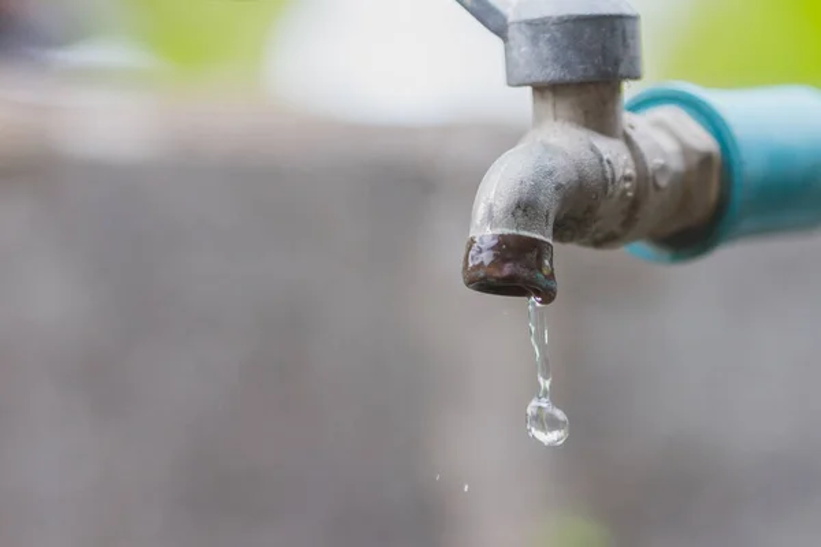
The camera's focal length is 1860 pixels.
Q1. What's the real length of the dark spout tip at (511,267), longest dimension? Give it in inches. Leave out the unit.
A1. 0.7

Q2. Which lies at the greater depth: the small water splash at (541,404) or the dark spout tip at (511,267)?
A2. small water splash

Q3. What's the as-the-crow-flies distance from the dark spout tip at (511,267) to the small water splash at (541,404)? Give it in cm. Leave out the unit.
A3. 7.2

